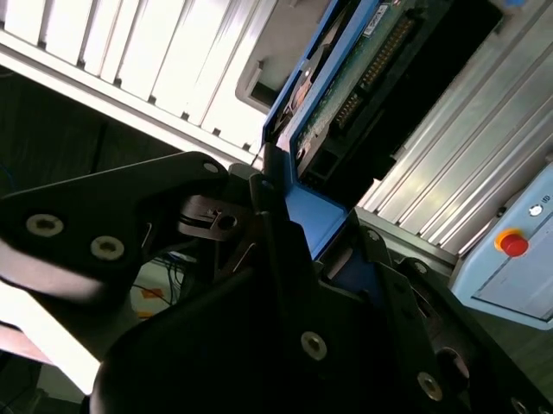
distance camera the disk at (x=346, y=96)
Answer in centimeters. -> 12.0cm
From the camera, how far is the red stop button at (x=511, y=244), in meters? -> 0.430m
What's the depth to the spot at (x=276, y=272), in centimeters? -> 7.8cm
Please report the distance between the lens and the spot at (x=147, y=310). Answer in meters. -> 1.487m
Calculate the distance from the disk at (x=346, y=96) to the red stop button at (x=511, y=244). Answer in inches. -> 16.7in
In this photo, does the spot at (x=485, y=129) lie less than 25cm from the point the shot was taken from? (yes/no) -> No
